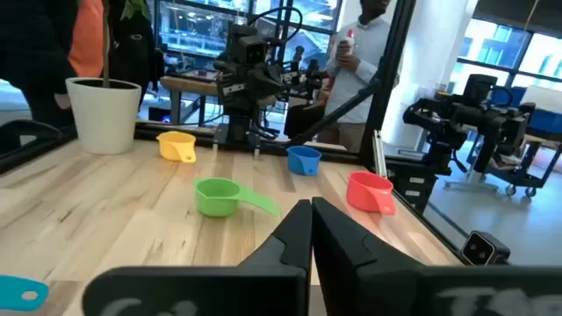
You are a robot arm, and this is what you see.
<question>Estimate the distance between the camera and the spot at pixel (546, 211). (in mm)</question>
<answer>3212mm</answer>
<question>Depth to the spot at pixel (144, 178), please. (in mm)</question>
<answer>518mm</answer>
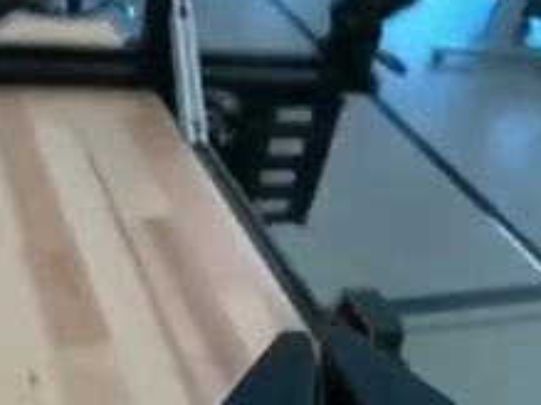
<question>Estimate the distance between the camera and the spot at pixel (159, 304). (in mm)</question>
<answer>563mm</answer>
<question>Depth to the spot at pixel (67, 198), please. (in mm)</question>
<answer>649mm</answer>
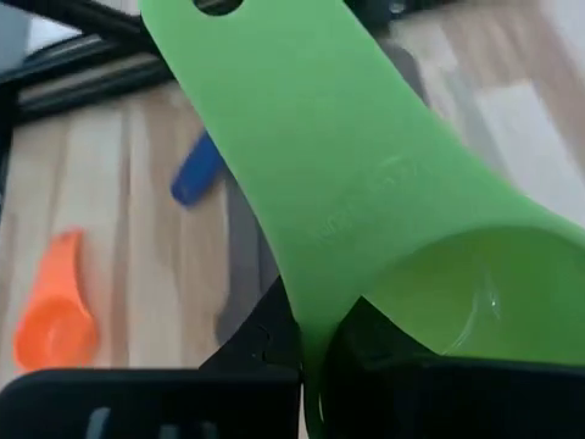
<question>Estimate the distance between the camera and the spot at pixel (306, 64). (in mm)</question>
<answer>71mm</answer>
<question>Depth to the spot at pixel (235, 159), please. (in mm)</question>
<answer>73mm</answer>
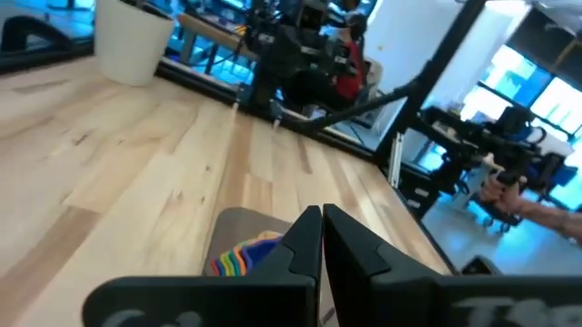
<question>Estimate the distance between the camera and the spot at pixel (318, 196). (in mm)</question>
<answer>510mm</answer>
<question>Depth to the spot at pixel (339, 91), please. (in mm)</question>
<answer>2465mm</answer>
